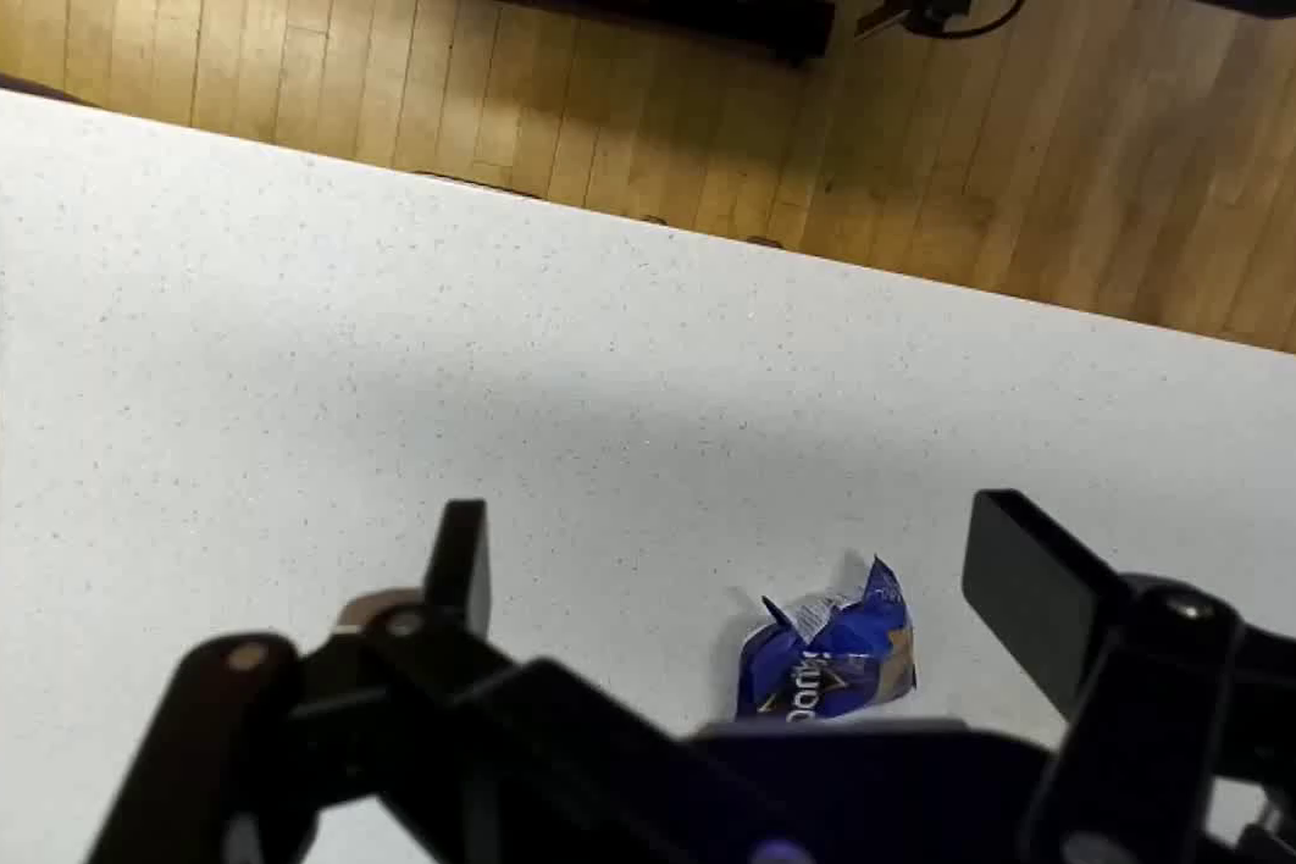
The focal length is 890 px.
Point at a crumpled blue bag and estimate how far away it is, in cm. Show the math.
Location: (831, 660)
Opposite edges: (740, 674), (910, 620)
Apparent size = sqrt((910 - 740)^2 + (674 - 620)^2) = 178 px
Actual size: about 10.8 cm
Distance from the camera = focal length * actual size / apparent size = 890 * 10.8 / 178 = 54.0 cm
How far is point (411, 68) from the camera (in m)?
1.30
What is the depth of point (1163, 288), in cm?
149.2
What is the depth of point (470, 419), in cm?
55.3
